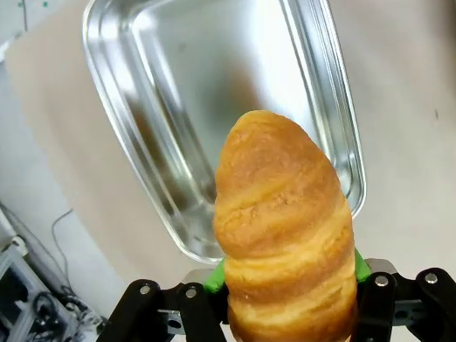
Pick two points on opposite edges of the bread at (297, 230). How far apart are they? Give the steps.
True size ~ 4.5 cm
Endpoints: (218, 240), (351, 224)
Size in pixels = sqrt((351 - 218)**2 + (240 - 224)**2) = 134 px
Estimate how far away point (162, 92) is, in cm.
20.8
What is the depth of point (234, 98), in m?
0.215
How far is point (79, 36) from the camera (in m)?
0.185
